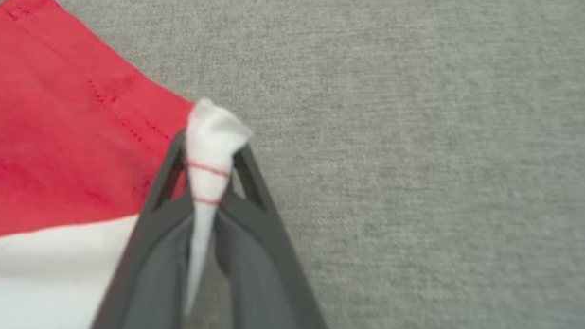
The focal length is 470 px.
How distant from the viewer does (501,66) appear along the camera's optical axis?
154mm

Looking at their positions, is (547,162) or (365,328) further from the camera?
(547,162)

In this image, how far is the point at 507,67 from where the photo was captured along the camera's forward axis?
0.154 meters

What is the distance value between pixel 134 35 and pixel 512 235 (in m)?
0.133

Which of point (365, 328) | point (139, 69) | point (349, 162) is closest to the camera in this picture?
point (365, 328)

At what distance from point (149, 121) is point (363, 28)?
0.080 meters

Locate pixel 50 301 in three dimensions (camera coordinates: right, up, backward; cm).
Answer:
(-5.7, -3.3, -10.8)

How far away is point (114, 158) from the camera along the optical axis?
0.127m

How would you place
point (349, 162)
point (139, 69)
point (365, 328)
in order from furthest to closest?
point (139, 69) → point (349, 162) → point (365, 328)

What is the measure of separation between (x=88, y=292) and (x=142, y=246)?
0.049 meters

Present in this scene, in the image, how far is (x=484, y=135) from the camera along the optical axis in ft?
0.460

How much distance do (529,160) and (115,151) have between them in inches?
4.33

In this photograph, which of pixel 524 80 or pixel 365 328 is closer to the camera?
pixel 365 328

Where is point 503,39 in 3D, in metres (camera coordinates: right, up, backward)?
(0.065, 0.040, -0.160)

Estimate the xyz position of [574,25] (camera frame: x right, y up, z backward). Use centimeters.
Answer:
(8.8, 4.4, -16.3)

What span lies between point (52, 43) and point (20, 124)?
0.137ft

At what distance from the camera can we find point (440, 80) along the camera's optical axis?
151mm

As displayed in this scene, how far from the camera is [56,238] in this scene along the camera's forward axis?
0.377 ft

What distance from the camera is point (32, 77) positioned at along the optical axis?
0.455 ft

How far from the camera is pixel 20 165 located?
0.404 feet

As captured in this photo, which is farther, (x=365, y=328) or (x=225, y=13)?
(x=225, y=13)

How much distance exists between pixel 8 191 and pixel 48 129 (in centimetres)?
2.1

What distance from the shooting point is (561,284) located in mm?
120
